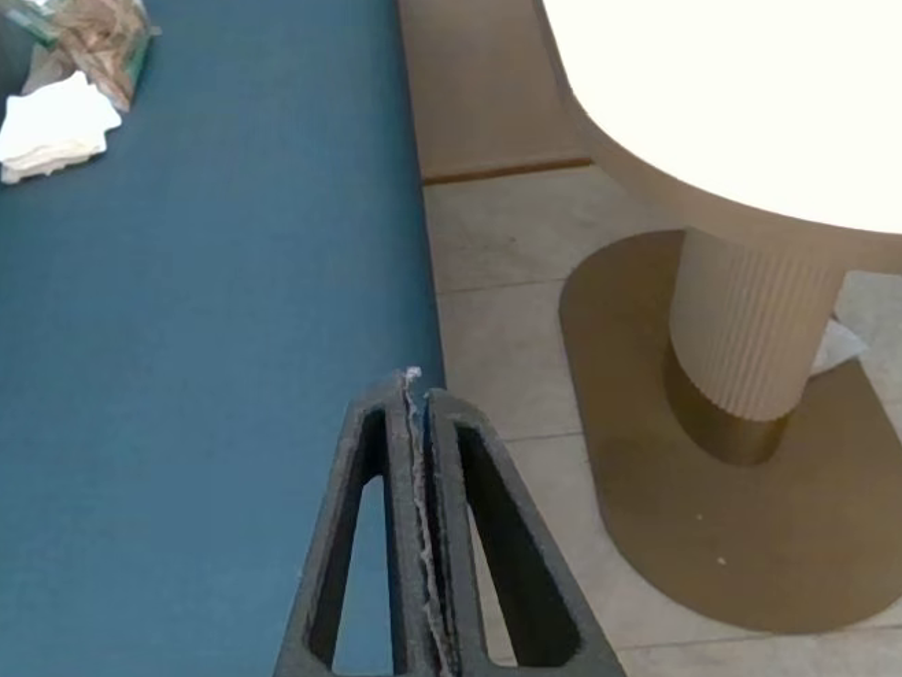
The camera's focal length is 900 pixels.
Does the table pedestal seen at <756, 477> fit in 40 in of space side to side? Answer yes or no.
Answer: yes
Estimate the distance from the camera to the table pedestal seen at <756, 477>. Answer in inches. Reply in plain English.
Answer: 45.7 in from the camera.
